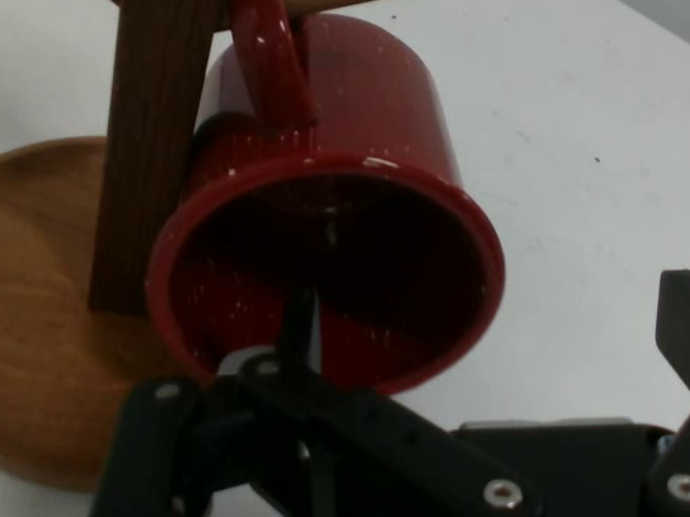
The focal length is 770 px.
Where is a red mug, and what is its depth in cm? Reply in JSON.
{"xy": [390, 225], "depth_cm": 26.2}
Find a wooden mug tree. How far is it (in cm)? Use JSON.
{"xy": [57, 219], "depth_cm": 28.7}
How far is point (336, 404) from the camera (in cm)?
12.1
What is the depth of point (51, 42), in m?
0.377
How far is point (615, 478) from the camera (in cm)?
10.4
